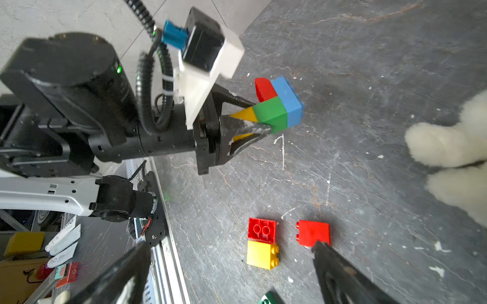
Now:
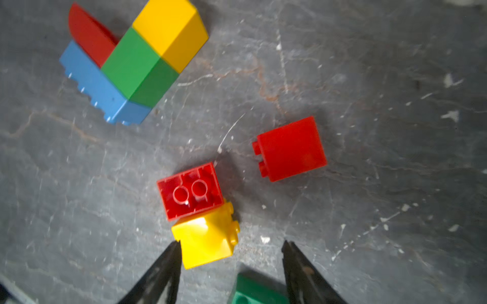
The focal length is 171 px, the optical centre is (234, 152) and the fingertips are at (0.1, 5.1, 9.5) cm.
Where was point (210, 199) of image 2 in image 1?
[268, 238]
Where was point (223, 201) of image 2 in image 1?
[274, 243]
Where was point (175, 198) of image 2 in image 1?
[253, 229]
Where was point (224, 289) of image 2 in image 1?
[258, 295]
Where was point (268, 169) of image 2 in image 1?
[302, 241]
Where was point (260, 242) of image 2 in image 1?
[287, 279]
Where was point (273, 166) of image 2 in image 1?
[306, 240]
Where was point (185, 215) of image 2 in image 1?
[255, 239]
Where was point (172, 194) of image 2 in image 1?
[253, 226]
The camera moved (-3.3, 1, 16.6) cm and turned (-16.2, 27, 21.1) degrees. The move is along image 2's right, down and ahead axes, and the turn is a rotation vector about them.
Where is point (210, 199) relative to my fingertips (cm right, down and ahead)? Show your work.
Same point in image 1: (268, 238)
Lens distortion: small, but non-square pixels can throw off triangulation
Depth ≈ 13.6 cm
Right of the camera ≈ -1.9 cm
Down from the camera ≈ 3.5 cm
Offset = (right, down, depth) - fingertips = (-1.9, 3.5, 13.6) - (0.1, 5.1, 9.5) = (-2.0, -1.6, 4.1) cm
If I closed now, would that point be between the fingertips? no
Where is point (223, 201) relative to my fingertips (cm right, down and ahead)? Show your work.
Same point in image 1: (274, 243)
Lens distortion: small, but non-square pixels can throw off triangulation
Depth ≈ 13.3 cm
Right of the camera ≈ -0.8 cm
Down from the camera ≈ 3.6 cm
Offset = (right, down, depth) - fingertips = (-0.8, 3.6, 13.3) - (0.1, 5.1, 9.5) = (-0.9, -1.5, 3.8) cm
If I closed now, would that point be between the fingertips? no
